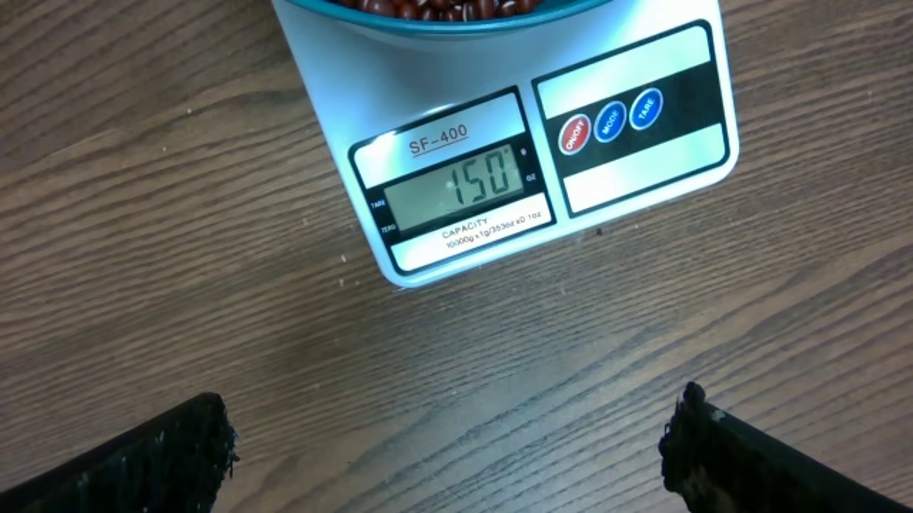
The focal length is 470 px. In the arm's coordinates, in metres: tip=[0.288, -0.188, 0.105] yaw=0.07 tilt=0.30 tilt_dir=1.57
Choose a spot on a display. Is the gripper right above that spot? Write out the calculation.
Display: pixel (480, 178)
Where the gripper would land: (451, 292)
Gap right in the image: about 0.011 m
Gap up in the image: about 0.050 m
Image right, in the arm's axes = (cos(yaw), sin(yaw)) = (cos(0.07), sin(0.07)) = (0.998, 0.070)
Image up, in the arm's axes = (-sin(yaw), cos(yaw)) = (-0.070, 0.998)
Move = gap right * image right + gap up * image up = 0.011 * (0.998, 0.070) + 0.050 * (-0.070, 0.998) = (0.007, 0.051) m
Goal = tip + move = (0.288, -0.188) + (0.007, 0.051) = (0.295, -0.137) m
Distance to move = sqrt(0.007^2 + 0.051^2) = 0.051 m
Lined up (within 0.02 m)? 0.051 >= 0.02, so no
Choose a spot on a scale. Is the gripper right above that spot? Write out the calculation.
Scale: pixel (511, 136)
Where the gripper would land: (451, 292)
Gap right in the image: about 0.022 m
Gap up in the image: about 0.067 m
Image right, in the arm's axes = (cos(yaw), sin(yaw)) = (cos(0.07), sin(0.07)) = (0.998, 0.070)
Image up, in the arm's axes = (-sin(yaw), cos(yaw)) = (-0.070, 0.998)
Move = gap right * image right + gap up * image up = 0.022 * (0.998, 0.070) + 0.067 * (-0.070, 0.998) = (0.017, 0.068) m
Goal = tip + move = (0.288, -0.188) + (0.017, 0.068) = (0.305, -0.120) m
Distance to move = sqrt(0.017^2 + 0.068^2) = 0.070 m
Lined up (within 0.02 m)? 0.070 >= 0.02, so no
